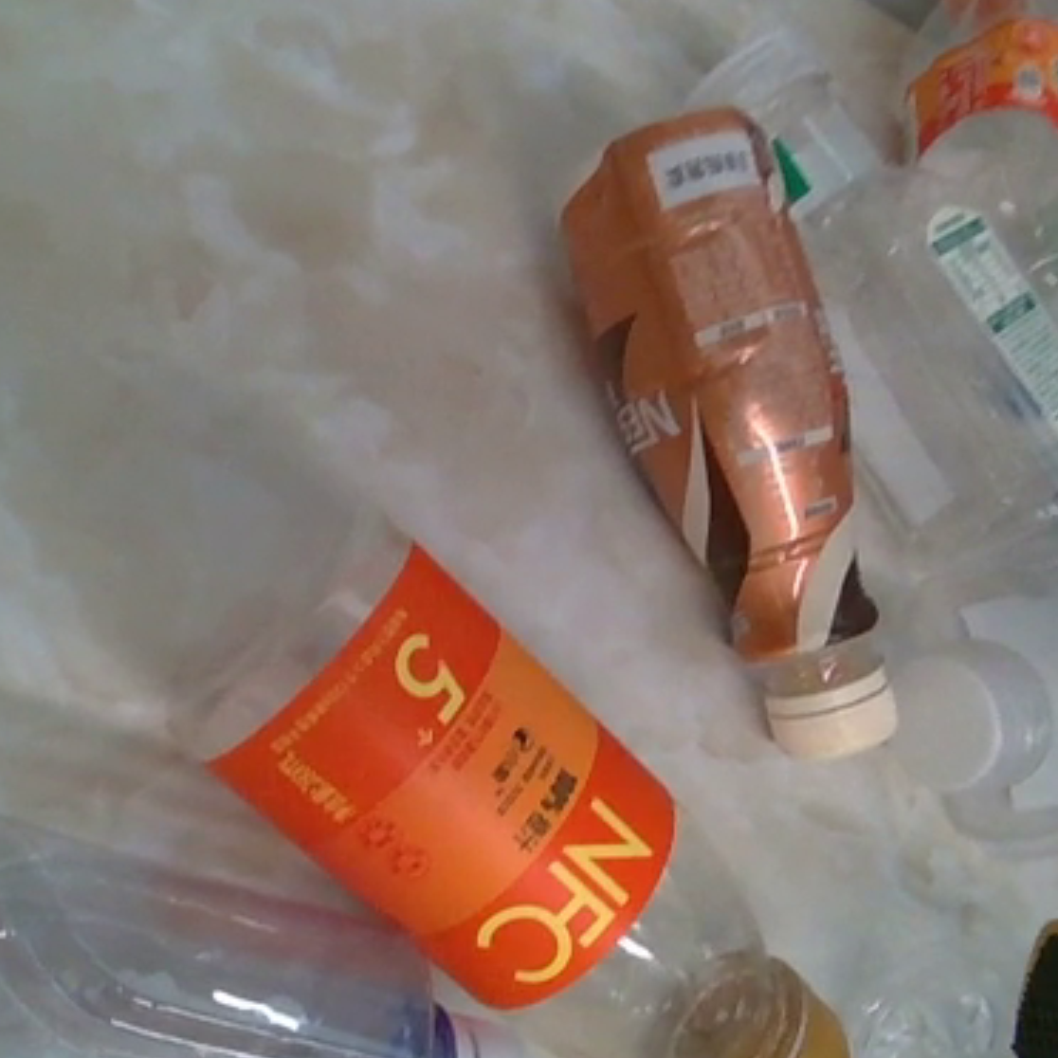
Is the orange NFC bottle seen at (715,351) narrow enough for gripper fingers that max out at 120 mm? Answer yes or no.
yes
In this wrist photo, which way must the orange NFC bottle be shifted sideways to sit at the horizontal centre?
left
